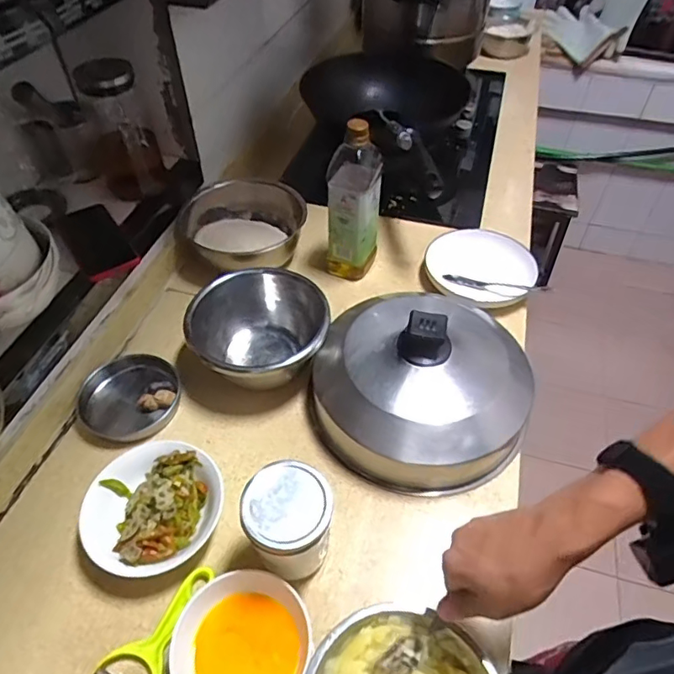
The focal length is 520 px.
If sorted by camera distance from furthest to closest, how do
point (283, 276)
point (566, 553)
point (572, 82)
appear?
point (572, 82) > point (283, 276) > point (566, 553)

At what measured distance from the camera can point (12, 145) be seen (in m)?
0.752

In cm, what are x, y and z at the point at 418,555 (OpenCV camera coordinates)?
(9.2, 24.7, 58.2)

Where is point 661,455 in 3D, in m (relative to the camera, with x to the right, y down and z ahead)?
(0.226, 0.082, 0.359)

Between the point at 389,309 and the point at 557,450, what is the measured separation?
3.508 feet

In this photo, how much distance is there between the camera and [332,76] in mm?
1065

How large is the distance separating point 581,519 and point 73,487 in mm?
570

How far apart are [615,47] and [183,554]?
2010 mm

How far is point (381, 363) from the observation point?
64.2 centimetres

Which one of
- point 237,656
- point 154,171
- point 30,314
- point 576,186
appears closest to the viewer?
point 237,656

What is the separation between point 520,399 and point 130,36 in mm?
795

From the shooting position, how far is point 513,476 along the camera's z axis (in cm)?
65.0

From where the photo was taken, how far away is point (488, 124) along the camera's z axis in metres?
2.148

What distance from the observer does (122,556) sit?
1.770ft

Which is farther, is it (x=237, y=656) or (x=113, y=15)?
(x=113, y=15)

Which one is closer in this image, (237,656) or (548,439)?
(237,656)

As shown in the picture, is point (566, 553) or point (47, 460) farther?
point (47, 460)

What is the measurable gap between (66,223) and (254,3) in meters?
0.613

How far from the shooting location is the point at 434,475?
0.604 m

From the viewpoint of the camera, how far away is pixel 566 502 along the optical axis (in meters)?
0.385

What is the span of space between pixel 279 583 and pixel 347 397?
0.714 feet

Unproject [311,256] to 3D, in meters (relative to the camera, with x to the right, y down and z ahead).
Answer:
(-0.048, -0.149, 0.958)

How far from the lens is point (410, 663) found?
0.462m
